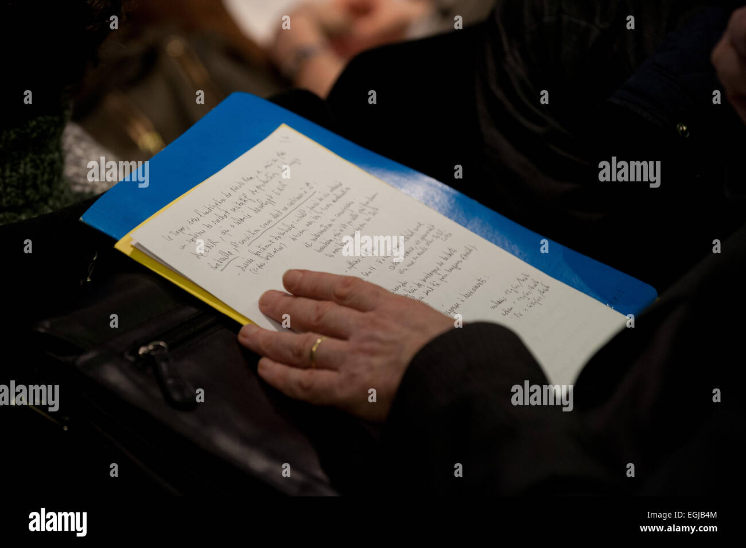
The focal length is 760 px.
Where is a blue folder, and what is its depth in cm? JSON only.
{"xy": [445, 199], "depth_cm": 52.9}
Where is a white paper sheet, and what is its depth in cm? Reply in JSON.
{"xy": [370, 206], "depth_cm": 50.6}
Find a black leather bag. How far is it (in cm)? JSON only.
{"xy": [171, 380], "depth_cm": 41.7}
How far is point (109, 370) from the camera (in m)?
0.415
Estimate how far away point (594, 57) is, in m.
0.538
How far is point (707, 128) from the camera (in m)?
0.479
